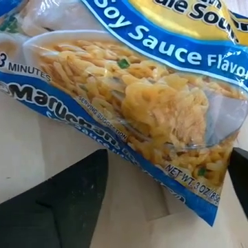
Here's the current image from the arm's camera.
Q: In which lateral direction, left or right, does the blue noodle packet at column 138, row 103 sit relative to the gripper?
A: left
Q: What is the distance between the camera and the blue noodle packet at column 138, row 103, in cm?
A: 8.8 centimeters
